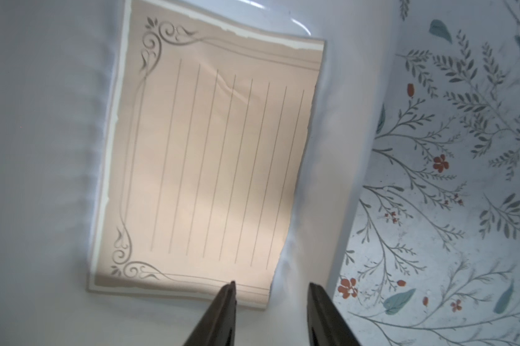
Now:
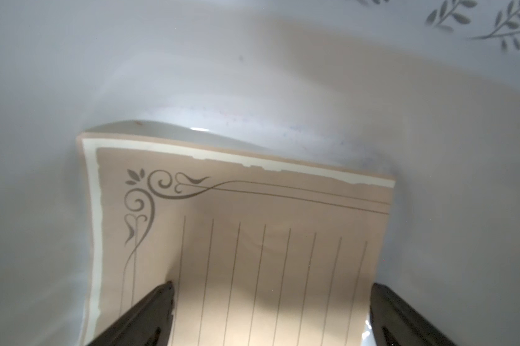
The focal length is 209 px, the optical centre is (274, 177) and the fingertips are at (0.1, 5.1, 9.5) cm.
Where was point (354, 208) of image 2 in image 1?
[296, 64]
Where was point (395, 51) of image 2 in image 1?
out of view
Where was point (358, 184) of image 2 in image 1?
[300, 49]
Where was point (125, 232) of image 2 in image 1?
[140, 62]
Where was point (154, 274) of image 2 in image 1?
[156, 99]
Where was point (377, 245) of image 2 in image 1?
[311, 93]
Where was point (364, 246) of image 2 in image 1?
[302, 93]
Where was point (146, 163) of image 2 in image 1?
[159, 15]
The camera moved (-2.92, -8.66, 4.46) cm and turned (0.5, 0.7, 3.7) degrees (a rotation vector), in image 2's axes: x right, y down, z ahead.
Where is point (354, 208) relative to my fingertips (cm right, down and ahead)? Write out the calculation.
Same point in image 1: (296, 64)
Lens distortion: small, but non-square pixels can throw off triangulation
Estimated depth ≈ 10.5 cm
Right of the camera ≈ 4.1 cm
Down from the camera ≈ 1.4 cm
From the fingertips = (right, down, depth) − fingertips = (4.1, 1.4, 10.5) − (0.1, 5.1, 9.5) = (4.0, -3.7, 1.0) cm
Is that point where the fingertips would close? no
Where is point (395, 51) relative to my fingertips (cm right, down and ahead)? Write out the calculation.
Same point in image 1: out of view, so can't triangulate
Estimated depth ≈ 10.3 cm
Right of the camera ≈ 6.0 cm
Down from the camera ≈ -5.8 cm
From the fingertips = (right, down, depth) − fingertips = (6.0, -5.8, 10.3) − (0.1, 5.1, 9.5) = (5.9, -10.9, 0.8) cm
Is that point where the fingertips would close? no
